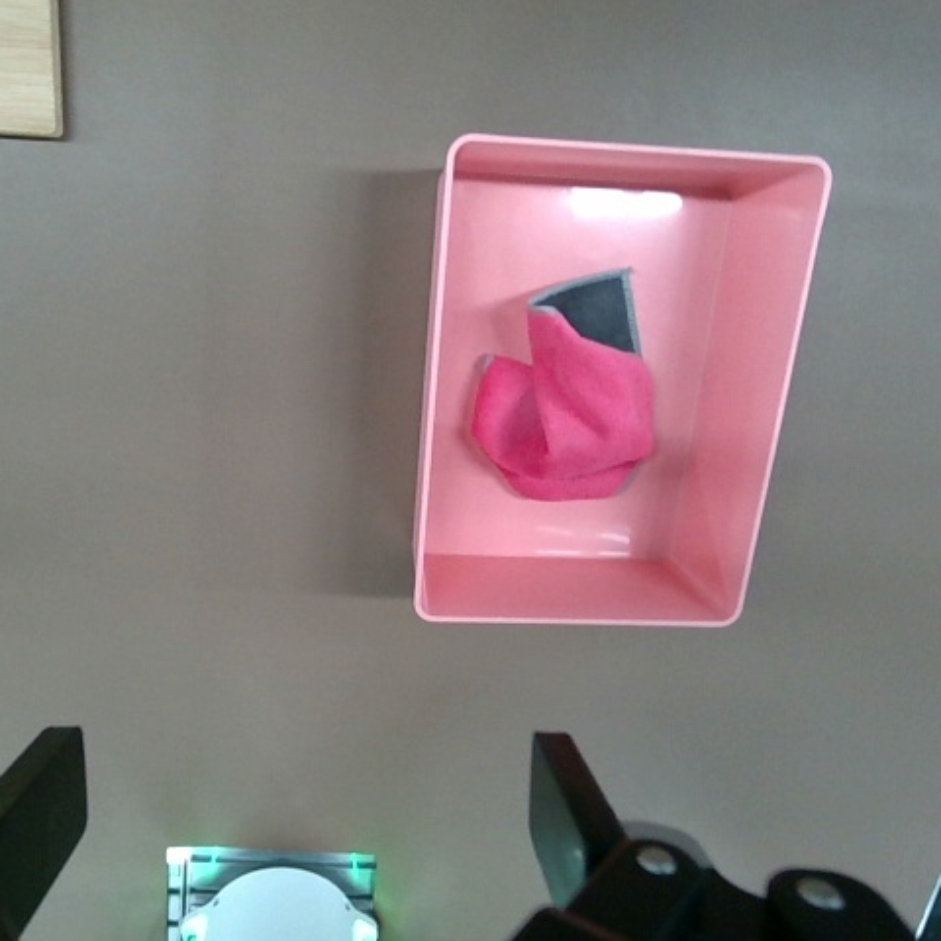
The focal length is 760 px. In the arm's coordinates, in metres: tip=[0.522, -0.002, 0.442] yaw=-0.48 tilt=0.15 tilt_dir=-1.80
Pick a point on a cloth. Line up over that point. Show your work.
Cloth: pixel (569, 418)
Going straight down, the gripper lands at: (323, 403)
Gap right in the picture ≈ 0.178 m
Gap up in the picture ≈ -0.006 m
Picture right, in the arm's axes = (cos(yaw), sin(yaw)) = (cos(-0.48), sin(-0.48)) = (0.887, -0.462)
Picture up, in the arm's axes = (-sin(yaw), cos(yaw)) = (0.462, 0.887)
Move = gap right × picture right + gap up × picture up = 0.178 × (0.887, -0.462) + (-0.006) × (0.462, 0.887) = (0.155, -0.088) m
Target = tip + move = (0.522, -0.002) + (0.155, -0.088) = (0.677, -0.090) m
Length of the move = √(0.155² + (-0.088)²) = 0.178 m
Lined up already (within 0.02 m)? 0.178 ≥ 0.02, so no
